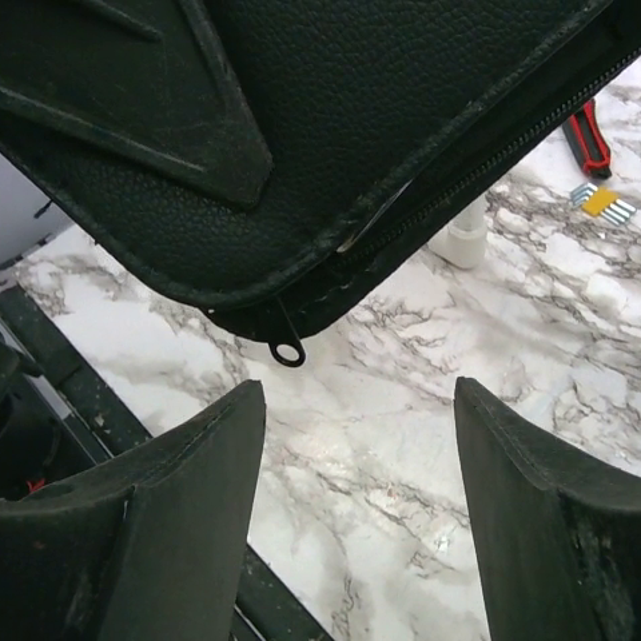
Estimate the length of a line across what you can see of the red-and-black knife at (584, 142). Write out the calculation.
Physical span ~ 3.4 cm
Edge pixels: (570, 147), (603, 137)
Span in pixels = sqrt((603 - 570)**2 + (147 - 137)**2) = 34 px
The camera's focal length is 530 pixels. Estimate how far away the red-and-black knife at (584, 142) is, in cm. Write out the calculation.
Distance from the camera = focal length * physical span / span in pixels = 530 * 3.4 / 34 = 53.0 cm
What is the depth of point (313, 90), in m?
0.111
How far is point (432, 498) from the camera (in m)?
0.363
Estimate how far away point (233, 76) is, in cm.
10.6
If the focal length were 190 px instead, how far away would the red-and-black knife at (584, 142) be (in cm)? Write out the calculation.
Distance from the camera = focal length * physical span / span in pixels = 190 * 3.4 / 34 = 19.0 cm
